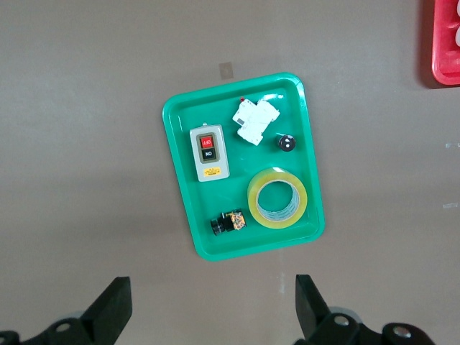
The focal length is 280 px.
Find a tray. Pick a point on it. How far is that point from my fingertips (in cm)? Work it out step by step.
Where the fingertips would meet: pixel (214, 280), depth: about 16.4 cm
Tray: pixel (213, 106), depth: about 53.2 cm
Forward = object depth - fingertip depth = 53.2 - 16.4 = 36.8 cm
Right of the fingertips: about -2.6 cm
Down from the fingertips: about -19.5 cm
Straight-line distance = sqrt(forward^2 + right^2 + down^2) = sqrt(36.8^2 + (-2.6)^2 + (-19.5)^2) = 41.7 cm
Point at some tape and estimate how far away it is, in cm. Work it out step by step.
Position in the image: (274, 219)
Opposite edges: (277, 167), (277, 228)
Size in the image = 228 - 167 = 61 px
True size: about 11.5 cm
Depth = focal length * true size / size in the image = 280 * 11.5 / 61 = 52.8 cm
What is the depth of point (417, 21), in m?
0.510
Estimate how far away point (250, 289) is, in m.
0.610
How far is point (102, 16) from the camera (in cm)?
50.0
